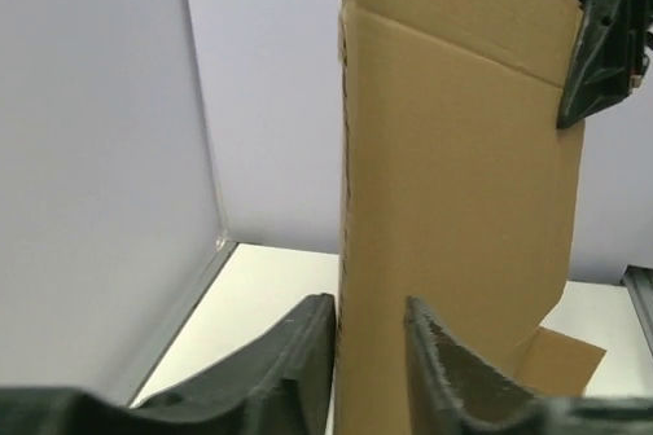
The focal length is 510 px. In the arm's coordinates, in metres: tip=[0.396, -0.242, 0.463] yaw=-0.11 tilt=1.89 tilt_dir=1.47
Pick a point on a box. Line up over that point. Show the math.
Box: pixel (460, 27)
Going straight down, the gripper lands at: (368, 371)
Offset right in the picture: about 0.033 m
Offset up in the picture: about 0.102 m
Picture right, in the arm's axes = (cos(yaw), sin(yaw)) = (cos(-0.11), sin(-0.11)) = (0.994, -0.110)
Picture up, in the arm's axes = (-sin(yaw), cos(yaw)) = (0.110, 0.994)
Move = offset right * picture right + offset up * picture up = 0.033 * (0.994, -0.110) + 0.102 * (0.110, 0.994) = (0.044, 0.098) m
Target = tip + move = (0.396, -0.242) + (0.044, 0.098) = (0.440, -0.144) m
Length of the move = sqrt(0.044^2 + 0.098^2) = 0.107 m
Lined up before moving (within 0.02 m)? 0.107 >= 0.02, so no
